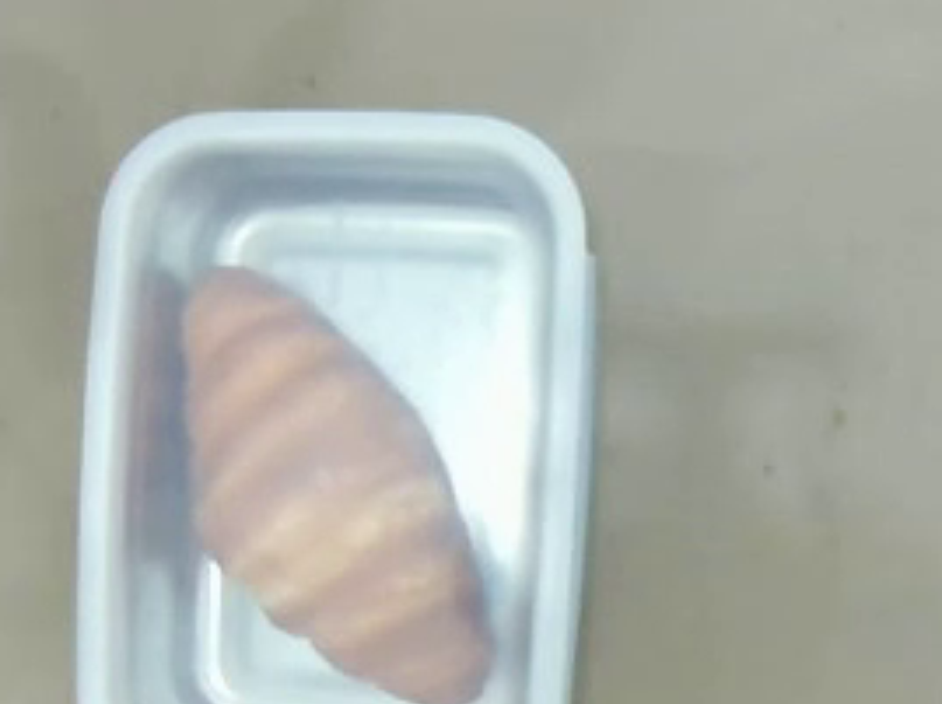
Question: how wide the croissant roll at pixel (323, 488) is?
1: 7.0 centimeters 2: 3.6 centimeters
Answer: 1

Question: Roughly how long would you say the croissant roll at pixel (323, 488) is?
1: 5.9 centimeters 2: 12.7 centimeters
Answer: 2

